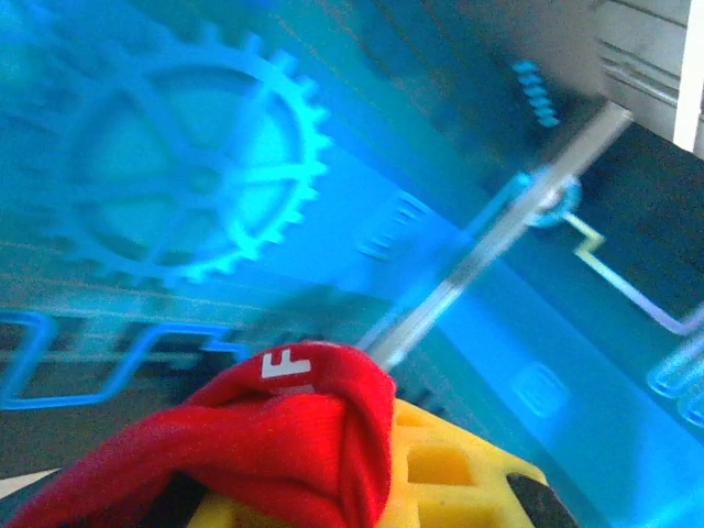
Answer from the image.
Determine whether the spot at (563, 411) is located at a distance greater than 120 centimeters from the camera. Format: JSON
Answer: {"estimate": false}
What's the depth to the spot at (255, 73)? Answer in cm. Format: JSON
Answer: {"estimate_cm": 37.6}
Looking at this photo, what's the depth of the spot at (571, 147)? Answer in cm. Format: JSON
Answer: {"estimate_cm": 75.7}
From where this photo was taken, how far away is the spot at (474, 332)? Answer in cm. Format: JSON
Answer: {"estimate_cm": 86.3}
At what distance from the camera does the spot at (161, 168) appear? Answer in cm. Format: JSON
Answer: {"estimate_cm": 38.9}
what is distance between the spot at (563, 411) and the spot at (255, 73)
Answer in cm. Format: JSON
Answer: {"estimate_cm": 72.3}
